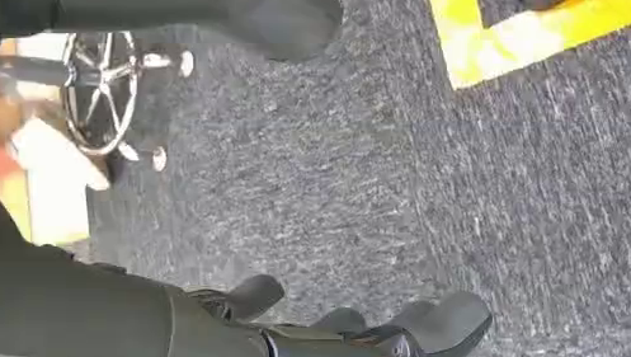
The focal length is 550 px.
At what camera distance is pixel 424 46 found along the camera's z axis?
2.434 ft

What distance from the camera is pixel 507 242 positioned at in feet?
2.221

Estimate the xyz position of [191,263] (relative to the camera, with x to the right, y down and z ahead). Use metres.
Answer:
(-0.245, 0.168, 1.105)

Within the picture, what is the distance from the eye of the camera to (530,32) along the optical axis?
64.6cm

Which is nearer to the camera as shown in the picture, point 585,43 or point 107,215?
point 585,43

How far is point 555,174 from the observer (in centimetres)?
63.4

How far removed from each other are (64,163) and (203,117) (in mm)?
400

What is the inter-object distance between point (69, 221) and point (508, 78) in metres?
1.144

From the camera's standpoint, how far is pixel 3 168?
124.2 cm

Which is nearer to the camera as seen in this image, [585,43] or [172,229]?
[585,43]

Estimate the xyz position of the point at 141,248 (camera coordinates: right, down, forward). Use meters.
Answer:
(-0.377, 0.152, 1.217)

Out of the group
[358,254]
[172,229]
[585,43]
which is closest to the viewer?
[585,43]

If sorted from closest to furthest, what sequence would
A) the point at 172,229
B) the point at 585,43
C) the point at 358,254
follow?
the point at 585,43
the point at 358,254
the point at 172,229

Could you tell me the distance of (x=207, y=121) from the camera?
105.5 cm

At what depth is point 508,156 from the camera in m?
0.671

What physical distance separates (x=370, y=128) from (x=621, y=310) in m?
0.403

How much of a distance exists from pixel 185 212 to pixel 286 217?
0.274 metres

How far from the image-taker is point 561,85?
62.3cm

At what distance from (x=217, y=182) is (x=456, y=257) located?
49.8 centimetres

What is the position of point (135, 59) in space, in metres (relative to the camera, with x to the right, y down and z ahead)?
(-0.356, -0.237, 1.102)

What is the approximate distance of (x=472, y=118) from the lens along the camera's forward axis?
701 mm

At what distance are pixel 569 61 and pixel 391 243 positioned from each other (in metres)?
0.340

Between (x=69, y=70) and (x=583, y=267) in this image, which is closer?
(x=583, y=267)
